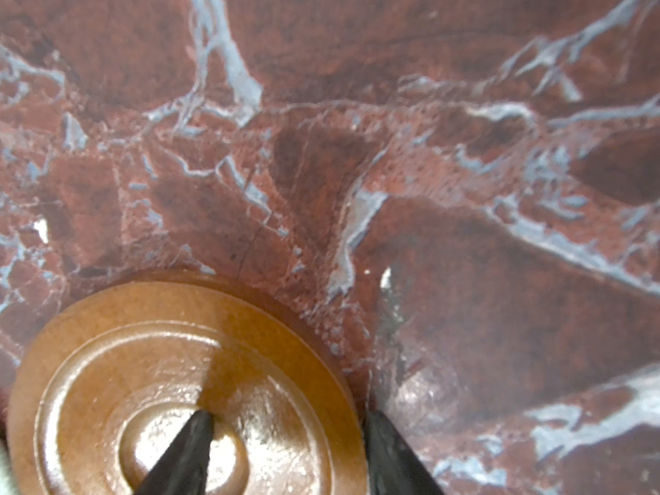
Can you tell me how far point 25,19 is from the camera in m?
0.071

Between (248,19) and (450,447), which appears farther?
(450,447)

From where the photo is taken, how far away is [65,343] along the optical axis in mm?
76

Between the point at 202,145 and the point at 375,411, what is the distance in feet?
0.292

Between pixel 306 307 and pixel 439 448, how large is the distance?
0.059 meters

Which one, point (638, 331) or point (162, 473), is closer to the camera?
point (162, 473)

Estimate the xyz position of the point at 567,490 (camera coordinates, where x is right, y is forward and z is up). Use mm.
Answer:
(72, 109, -70)

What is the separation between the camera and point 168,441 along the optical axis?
0.087 metres

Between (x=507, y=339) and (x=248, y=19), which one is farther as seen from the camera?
(x=507, y=339)

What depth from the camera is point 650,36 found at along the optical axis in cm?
8.5

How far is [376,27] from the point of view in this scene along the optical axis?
79 mm

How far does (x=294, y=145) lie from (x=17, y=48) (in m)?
0.079

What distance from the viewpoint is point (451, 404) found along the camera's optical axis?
0.100 meters

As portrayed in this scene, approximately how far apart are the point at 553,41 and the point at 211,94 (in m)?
0.084

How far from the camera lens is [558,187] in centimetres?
9.0

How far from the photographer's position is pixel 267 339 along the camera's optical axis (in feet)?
0.265

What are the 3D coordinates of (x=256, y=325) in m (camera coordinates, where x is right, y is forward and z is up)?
(-0.020, 0.080, -0.019)

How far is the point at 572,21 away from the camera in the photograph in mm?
82

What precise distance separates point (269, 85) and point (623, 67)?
85 millimetres

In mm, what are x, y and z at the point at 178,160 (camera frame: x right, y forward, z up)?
(-42, 80, 23)

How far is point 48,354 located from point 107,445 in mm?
31
